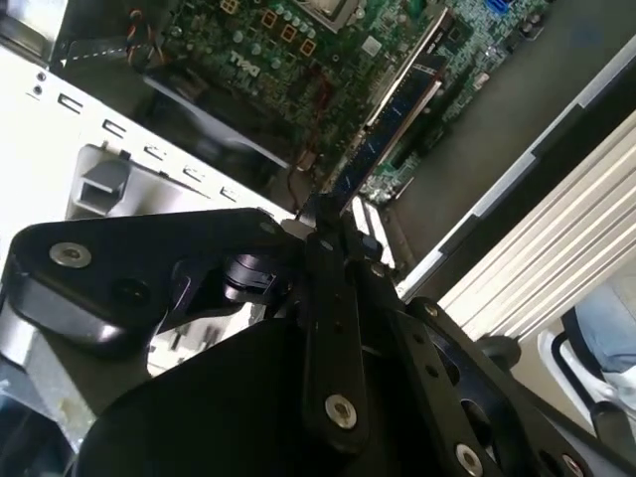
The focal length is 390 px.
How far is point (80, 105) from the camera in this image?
0.193 meters

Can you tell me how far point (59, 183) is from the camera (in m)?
0.395

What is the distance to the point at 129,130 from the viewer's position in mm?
199

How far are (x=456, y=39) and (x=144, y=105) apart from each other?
0.253m

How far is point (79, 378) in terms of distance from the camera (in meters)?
0.062

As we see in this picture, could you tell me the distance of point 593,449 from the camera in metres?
0.429

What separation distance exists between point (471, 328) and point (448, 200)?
10.31 inches

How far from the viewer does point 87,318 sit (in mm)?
63

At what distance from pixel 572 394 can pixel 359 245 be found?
3.557 feet

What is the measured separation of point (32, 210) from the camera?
16.15 inches

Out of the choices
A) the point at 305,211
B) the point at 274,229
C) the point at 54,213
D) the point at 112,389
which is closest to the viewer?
the point at 112,389

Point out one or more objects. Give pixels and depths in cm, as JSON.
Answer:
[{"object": "green motherboard", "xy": [299, 40], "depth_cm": 32.1}, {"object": "ram", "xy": [386, 127], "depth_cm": 15.1}]

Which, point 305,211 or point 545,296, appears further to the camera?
point 545,296

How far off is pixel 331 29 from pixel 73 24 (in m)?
0.188

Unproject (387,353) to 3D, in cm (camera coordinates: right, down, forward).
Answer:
(1.6, 2.6, 8.9)

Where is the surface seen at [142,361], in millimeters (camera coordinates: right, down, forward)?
(-31, 22, 69)

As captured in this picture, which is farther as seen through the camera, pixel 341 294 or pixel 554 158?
pixel 554 158

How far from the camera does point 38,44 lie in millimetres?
192
